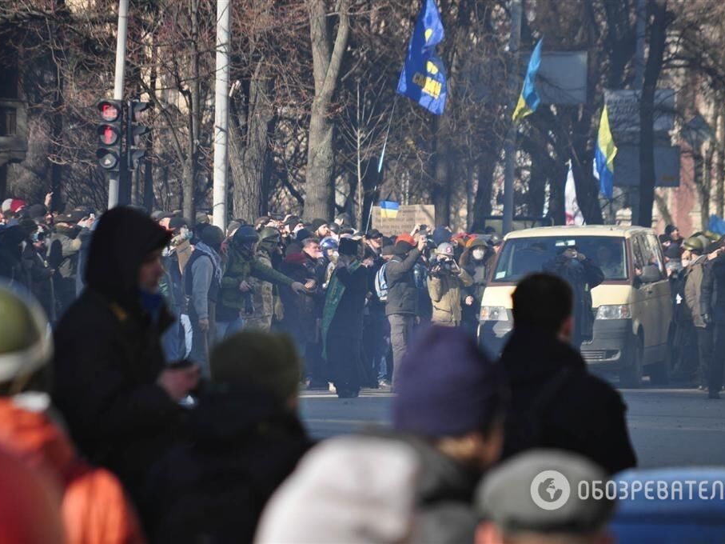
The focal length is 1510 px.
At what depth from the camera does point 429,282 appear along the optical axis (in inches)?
701

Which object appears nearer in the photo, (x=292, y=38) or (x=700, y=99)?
(x=292, y=38)

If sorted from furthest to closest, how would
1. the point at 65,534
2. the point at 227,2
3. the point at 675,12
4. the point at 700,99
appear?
the point at 700,99, the point at 675,12, the point at 227,2, the point at 65,534

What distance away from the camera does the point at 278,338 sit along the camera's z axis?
3.75 m

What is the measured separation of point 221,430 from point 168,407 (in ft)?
2.74

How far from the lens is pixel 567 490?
255 cm

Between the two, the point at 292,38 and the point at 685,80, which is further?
the point at 685,80

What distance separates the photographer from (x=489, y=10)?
106ft

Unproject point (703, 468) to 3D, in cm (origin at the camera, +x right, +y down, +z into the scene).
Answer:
(107, 62, 474)

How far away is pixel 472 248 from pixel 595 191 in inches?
723

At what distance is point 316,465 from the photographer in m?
2.11

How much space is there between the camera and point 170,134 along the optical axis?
3046 cm

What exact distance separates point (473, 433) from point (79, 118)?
29.5m

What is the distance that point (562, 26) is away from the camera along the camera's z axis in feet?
120

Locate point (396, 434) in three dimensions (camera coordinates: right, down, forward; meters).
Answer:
(0.06, 0.30, 2.77)

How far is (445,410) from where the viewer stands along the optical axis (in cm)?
289

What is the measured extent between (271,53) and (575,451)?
24531mm

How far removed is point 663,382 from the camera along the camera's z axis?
19028 mm

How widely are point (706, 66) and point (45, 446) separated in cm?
3268

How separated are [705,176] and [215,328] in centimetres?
3482

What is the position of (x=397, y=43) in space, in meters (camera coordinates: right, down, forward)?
(0.70, -4.51, 29.87)

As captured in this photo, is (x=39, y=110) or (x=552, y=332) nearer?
(x=552, y=332)

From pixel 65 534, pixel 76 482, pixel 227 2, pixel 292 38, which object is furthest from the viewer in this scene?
pixel 292 38
